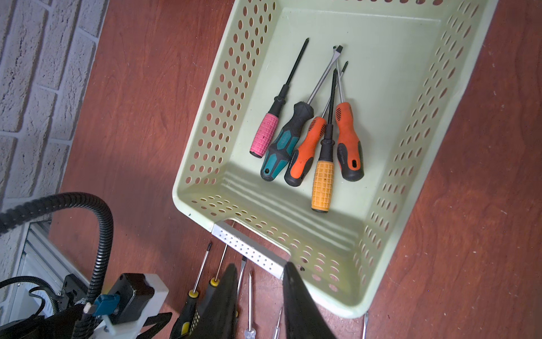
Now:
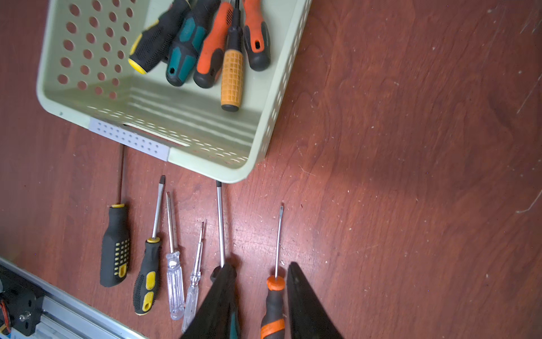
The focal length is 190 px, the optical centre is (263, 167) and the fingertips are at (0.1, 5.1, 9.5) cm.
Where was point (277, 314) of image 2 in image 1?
out of view
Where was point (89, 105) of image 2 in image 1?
[200, 196]
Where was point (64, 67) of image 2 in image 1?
[190, 171]
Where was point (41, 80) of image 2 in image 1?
[176, 183]
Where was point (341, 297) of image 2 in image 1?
out of view
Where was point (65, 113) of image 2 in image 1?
[193, 214]
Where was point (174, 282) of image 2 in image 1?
out of view
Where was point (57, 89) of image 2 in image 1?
[184, 188]
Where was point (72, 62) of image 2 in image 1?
[196, 166]
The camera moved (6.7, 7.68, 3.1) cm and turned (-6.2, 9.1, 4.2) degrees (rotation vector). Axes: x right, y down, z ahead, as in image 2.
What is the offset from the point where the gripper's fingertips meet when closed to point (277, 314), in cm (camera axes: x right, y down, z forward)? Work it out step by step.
In image 1: out of view, so can't triangulate
Depth ~ 19.9 cm
Right of the camera ~ 1.5 cm
Down from the camera ~ 14.4 cm
From the fingertips = (right, down, depth) - fingertips = (1.5, 14.4, 19.9) - (0.1, 5.1, 9.5) = (1.4, 9.3, 10.4) cm
Would the fingertips close on that exact spot? no
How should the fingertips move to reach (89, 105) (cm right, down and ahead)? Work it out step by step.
In image 1: (200, 196)
Lens distortion: small
Without the rotation = (200, 196) rotated by (6.2, -9.1, -4.2) degrees = (167, 182)
Disparity in x = 167 - 89 = 78 px
Pixels from centre = 167 - 263 = -96 px
Depth = (focal length * move right - pixels from centre * move ahead) / disparity = (190 * 6.7 - (-96) * 3.1) / 78 = (1273 - (-297.6)) / 78 = 1570.6 / 78 = 20.1 cm
Right of the camera ~ -18.4 cm
Down from the camera ~ -6.1 cm
From the fingertips = (right, down, depth) - fingertips = (-18.4, -6.1, 20.1) - (0.1, 5.1, 9.5) = (-18.5, -11.2, 10.6) cm
Would the fingertips close on that exact spot? no
